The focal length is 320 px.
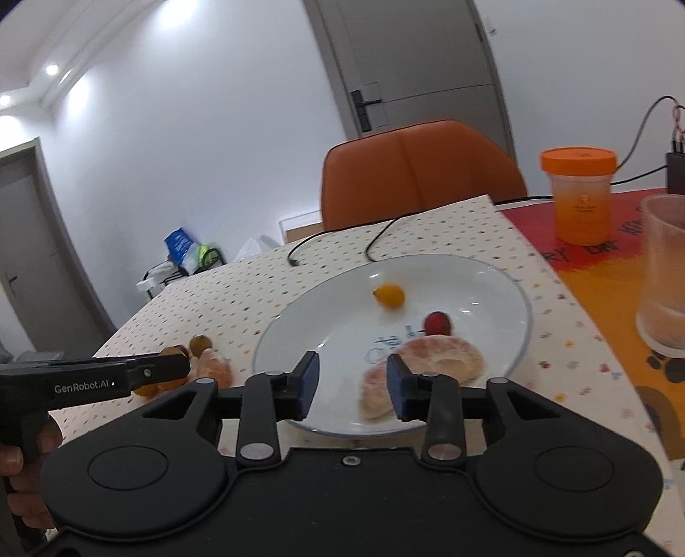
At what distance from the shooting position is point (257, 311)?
1.292 feet

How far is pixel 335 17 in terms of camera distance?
126.5 cm

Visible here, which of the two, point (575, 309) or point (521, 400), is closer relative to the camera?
point (521, 400)

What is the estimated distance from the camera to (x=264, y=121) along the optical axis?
5.231ft

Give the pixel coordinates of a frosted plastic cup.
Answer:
(666, 274)

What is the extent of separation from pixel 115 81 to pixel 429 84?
2130mm

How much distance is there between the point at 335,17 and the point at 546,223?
5.371ft

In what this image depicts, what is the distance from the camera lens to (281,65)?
1430 mm

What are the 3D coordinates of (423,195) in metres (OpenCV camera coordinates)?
(0.163, -0.202, 0.703)

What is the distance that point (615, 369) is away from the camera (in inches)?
6.03

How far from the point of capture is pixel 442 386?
0.090 meters

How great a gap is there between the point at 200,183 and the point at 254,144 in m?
0.461

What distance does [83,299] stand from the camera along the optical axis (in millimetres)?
2096

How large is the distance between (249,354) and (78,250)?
2857mm

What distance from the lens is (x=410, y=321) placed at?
277mm

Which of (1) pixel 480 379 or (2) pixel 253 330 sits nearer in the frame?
(1) pixel 480 379

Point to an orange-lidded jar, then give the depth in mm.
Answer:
[580,202], 285 mm

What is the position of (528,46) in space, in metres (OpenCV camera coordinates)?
(0.713, -0.954, 0.872)

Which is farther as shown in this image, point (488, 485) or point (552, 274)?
point (552, 274)
